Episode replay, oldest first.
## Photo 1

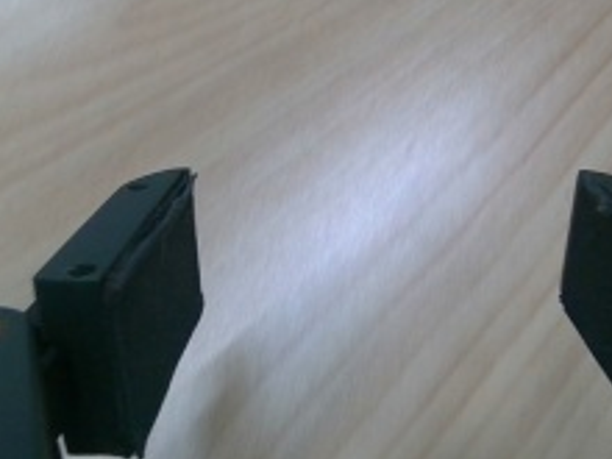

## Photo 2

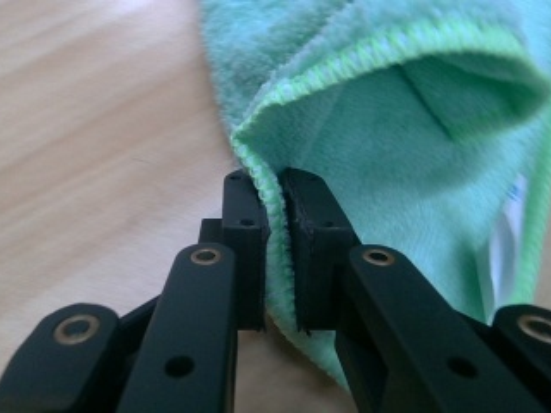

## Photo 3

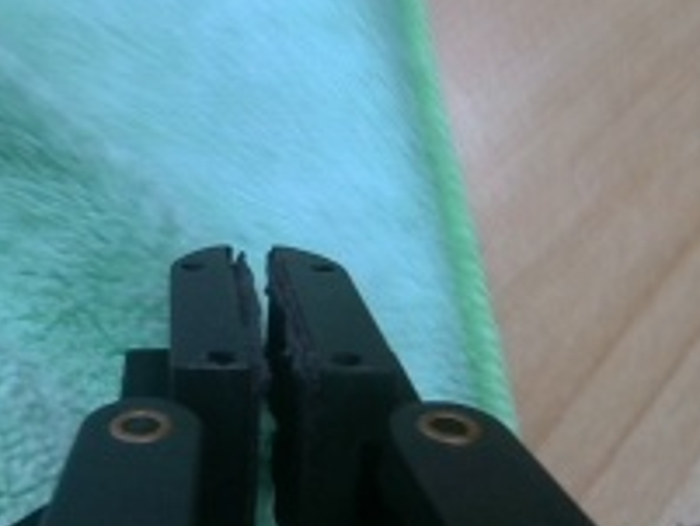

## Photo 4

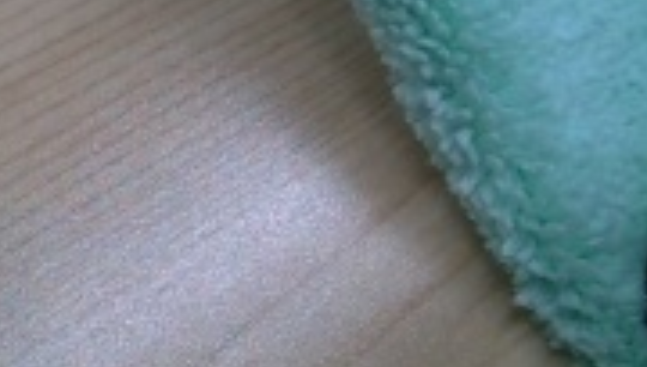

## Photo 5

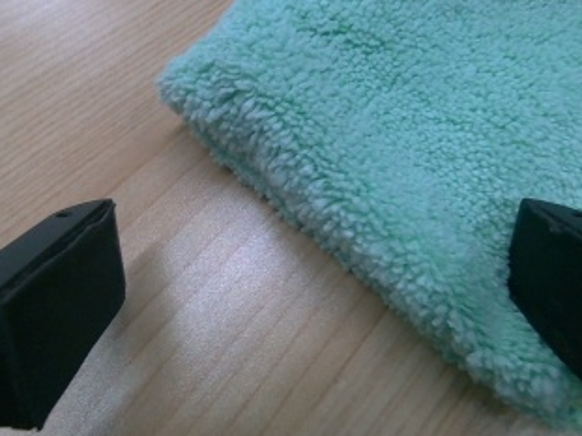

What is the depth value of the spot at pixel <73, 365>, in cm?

7.1

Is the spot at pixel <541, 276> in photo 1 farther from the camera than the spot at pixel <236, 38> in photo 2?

Yes

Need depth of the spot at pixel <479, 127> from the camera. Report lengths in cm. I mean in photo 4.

9.7

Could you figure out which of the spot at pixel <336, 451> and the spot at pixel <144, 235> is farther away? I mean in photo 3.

spot at pixel <144, 235>

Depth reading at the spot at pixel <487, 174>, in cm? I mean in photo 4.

9.6

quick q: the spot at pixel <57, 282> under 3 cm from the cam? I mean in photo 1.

No

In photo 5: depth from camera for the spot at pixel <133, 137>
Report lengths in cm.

11.8

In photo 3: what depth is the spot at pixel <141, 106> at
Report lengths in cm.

12.9

